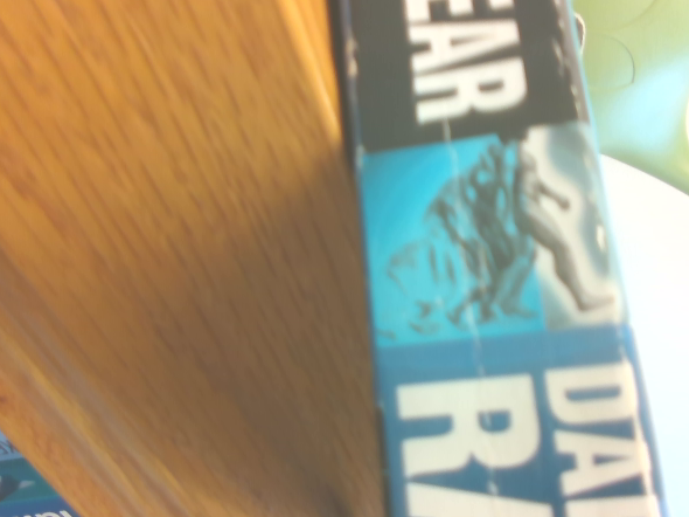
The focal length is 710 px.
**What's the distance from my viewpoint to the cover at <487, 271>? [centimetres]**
8.3

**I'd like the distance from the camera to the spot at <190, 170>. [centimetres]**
9.8

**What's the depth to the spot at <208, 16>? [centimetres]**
8.4

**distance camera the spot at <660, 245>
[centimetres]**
51.0

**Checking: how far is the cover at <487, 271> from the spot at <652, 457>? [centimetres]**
2.6

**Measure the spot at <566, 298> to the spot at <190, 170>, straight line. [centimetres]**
5.2

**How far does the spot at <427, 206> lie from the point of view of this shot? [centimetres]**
8.6

